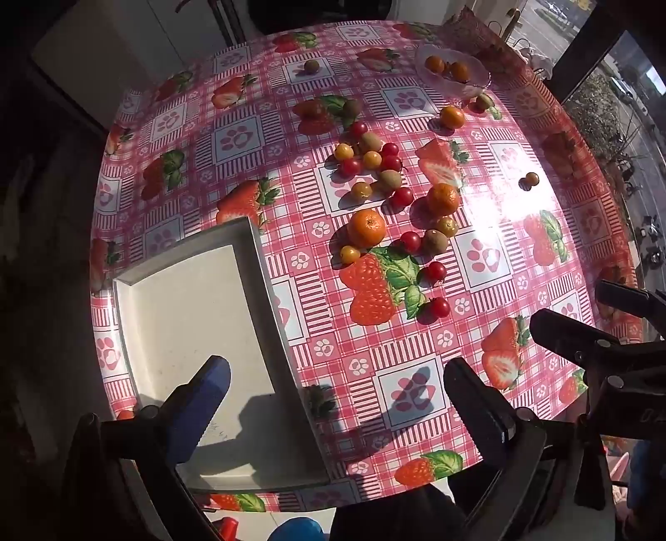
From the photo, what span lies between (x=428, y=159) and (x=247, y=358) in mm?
324

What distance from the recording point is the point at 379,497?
234mm

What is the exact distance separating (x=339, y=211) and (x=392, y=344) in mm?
157

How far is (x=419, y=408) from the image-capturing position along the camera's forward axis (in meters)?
0.250

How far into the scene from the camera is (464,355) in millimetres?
256

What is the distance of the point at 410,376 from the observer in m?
0.256

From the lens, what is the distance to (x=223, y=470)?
0.241 meters

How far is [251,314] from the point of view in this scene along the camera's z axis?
0.876 ft

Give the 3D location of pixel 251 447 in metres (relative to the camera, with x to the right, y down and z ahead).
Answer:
(-0.098, 0.192, 0.246)

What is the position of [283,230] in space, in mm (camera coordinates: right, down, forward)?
(-58, -60, 280)

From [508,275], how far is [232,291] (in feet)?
1.082

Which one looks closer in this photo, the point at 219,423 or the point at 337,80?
the point at 219,423

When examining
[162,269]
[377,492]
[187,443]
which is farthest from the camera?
[162,269]

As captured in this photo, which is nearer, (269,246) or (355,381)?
(355,381)

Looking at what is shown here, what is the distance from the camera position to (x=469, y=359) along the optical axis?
0.836 feet

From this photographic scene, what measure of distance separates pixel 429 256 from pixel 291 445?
0.264 metres

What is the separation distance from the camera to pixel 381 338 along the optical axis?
263mm
